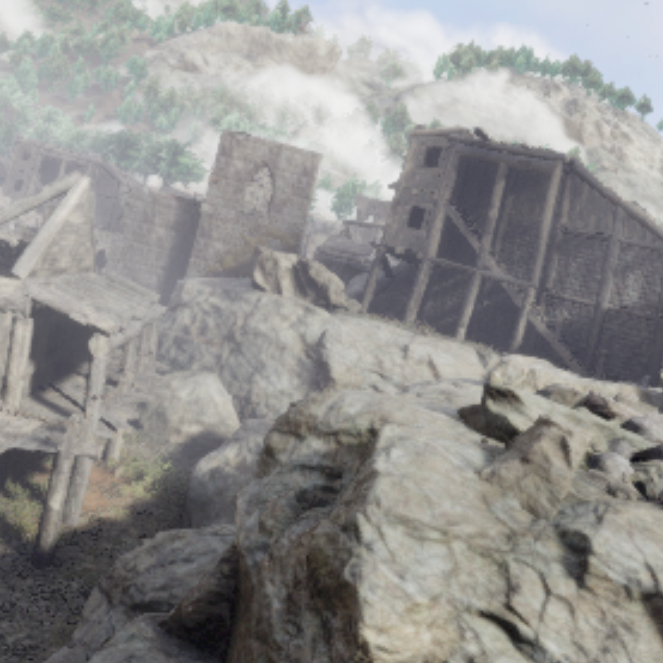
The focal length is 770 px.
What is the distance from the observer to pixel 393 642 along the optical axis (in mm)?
6748

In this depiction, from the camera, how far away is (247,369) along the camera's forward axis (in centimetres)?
2954

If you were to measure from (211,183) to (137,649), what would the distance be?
37862 millimetres

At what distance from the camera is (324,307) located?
3223 cm

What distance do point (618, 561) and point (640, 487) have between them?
5.62 feet

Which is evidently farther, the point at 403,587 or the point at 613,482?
the point at 613,482

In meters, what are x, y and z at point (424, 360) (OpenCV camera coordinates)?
(3.57, 0.94, 29.14)

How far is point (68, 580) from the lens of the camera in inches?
682

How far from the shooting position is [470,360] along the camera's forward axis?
3017 centimetres

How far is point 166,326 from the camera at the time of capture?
32.5 meters

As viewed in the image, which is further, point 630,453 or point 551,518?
point 630,453

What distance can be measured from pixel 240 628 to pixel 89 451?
10.5m

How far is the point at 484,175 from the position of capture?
34652mm

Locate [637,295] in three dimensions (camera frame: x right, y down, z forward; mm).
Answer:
(12834, -1622, 31707)

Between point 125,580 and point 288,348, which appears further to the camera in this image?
point 288,348

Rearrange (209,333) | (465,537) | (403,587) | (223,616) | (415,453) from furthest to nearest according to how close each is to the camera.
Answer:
(209,333) → (223,616) → (415,453) → (465,537) → (403,587)

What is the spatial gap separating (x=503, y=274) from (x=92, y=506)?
1879 centimetres

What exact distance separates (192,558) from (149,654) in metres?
3.41

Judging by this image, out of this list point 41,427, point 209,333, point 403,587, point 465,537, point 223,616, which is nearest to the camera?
point 403,587

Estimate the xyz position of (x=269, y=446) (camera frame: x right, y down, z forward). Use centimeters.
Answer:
(-82, 148, 1055)

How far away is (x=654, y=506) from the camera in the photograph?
810 centimetres

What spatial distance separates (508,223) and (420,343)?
8282mm

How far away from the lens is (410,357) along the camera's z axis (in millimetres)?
29129
